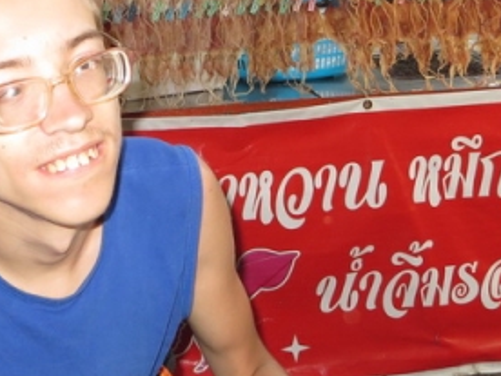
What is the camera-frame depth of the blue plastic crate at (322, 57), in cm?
277.5
